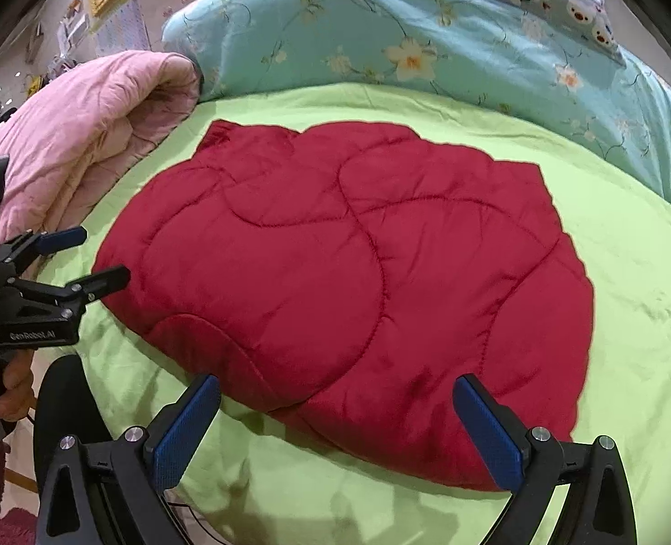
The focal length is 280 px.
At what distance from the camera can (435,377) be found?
12.8cm

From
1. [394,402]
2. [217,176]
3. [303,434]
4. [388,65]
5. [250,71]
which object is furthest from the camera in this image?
[250,71]

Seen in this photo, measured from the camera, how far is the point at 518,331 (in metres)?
0.133

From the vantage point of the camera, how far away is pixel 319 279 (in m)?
0.159

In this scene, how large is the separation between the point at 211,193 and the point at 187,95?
65.6cm

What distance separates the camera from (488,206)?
0.604 feet

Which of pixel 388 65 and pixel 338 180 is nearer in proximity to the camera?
pixel 338 180

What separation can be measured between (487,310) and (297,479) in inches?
6.76

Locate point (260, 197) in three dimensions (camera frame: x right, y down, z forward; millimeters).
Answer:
(-58, -59, 208)

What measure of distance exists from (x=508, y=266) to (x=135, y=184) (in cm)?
66.6

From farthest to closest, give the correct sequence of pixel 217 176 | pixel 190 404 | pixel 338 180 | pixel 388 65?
pixel 388 65, pixel 217 176, pixel 338 180, pixel 190 404

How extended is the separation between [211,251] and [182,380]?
133mm

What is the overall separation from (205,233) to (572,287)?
26.9 centimetres

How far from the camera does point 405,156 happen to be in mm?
233

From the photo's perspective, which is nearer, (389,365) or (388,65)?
(389,365)

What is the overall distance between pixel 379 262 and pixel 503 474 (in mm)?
127

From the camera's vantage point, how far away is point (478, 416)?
81mm

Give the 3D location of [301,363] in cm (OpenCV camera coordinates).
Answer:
(-1.8, 4.8, 14.2)

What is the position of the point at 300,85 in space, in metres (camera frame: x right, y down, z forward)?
(-0.085, -0.466, 0.576)

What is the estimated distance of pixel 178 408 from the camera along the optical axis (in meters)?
0.078

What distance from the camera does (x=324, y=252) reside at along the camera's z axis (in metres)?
0.168

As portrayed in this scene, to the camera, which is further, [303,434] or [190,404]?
[303,434]

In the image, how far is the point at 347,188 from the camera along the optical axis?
8.06 inches
